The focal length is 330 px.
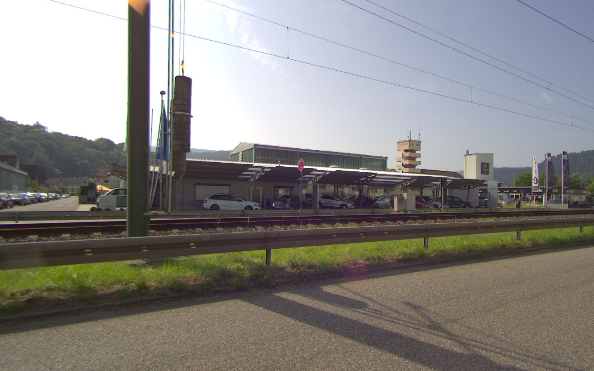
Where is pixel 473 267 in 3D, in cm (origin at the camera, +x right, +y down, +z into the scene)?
(345, 155, 636)

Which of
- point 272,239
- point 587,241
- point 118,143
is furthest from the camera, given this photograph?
point 587,241

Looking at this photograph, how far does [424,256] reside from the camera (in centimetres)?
685

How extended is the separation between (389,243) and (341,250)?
5.79 ft

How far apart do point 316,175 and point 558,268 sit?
24973 millimetres

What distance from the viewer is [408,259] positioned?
6.64m

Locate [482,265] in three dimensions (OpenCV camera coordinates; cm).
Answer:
(381, 158, 669)

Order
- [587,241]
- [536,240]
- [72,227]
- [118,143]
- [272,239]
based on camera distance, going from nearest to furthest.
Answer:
[272,239], [118,143], [72,227], [536,240], [587,241]

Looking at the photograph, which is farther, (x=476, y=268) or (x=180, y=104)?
(x=180, y=104)

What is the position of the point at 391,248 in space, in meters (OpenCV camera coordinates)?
(2.13, 1.38, 7.45)

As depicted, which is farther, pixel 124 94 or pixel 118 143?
pixel 118 143

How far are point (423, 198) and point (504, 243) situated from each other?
31989 mm

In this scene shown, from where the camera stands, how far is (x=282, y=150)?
47455 millimetres

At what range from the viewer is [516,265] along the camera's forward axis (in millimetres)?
6519

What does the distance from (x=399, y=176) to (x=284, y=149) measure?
17.6 metres

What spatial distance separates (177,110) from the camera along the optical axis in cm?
697

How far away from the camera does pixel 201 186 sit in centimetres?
2914

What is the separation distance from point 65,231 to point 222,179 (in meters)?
22.0

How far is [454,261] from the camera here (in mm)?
6872

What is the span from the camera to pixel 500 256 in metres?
7.63

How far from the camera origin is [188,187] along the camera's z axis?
28654mm

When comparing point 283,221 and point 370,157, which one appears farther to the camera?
point 370,157

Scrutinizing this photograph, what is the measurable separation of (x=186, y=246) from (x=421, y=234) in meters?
5.15
